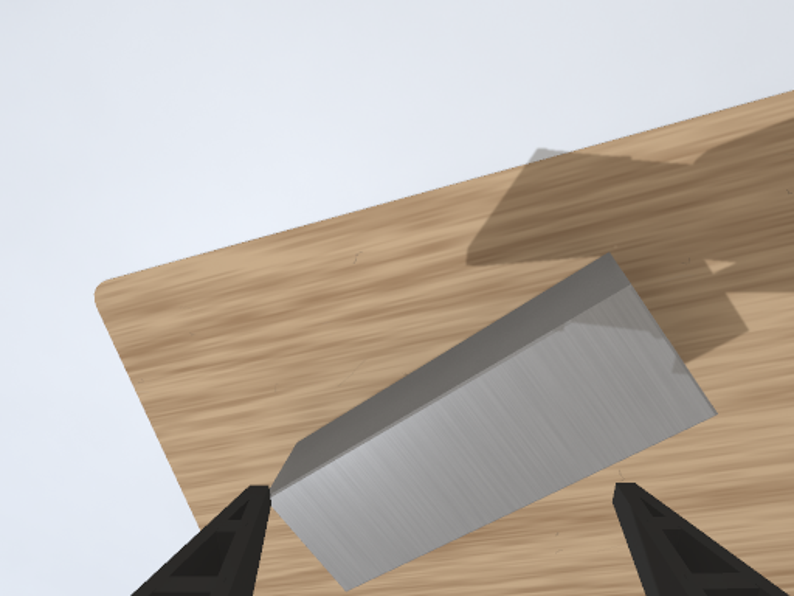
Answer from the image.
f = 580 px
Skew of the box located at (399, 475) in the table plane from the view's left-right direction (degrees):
37 degrees
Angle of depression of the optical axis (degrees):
68 degrees
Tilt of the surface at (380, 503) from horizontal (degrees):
0 degrees
